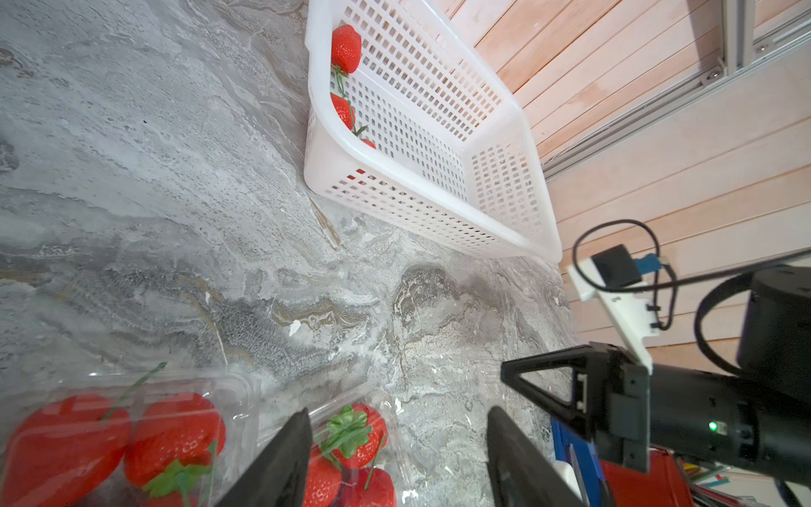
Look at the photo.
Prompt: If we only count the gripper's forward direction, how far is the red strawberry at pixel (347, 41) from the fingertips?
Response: The red strawberry at pixel (347, 41) is 31.6cm ahead.

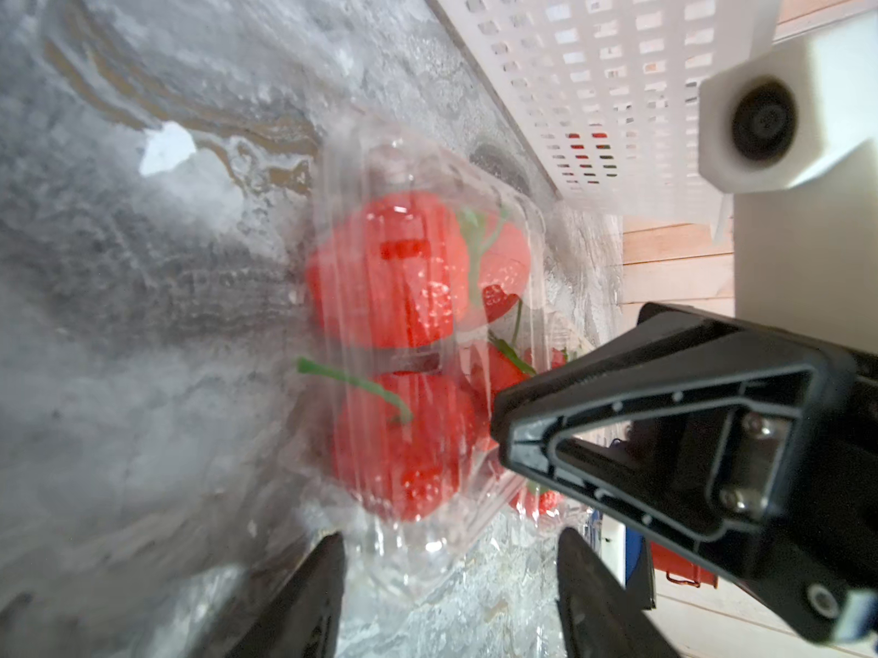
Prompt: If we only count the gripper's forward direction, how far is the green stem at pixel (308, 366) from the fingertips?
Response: The green stem at pixel (308, 366) is 2.3cm ahead.

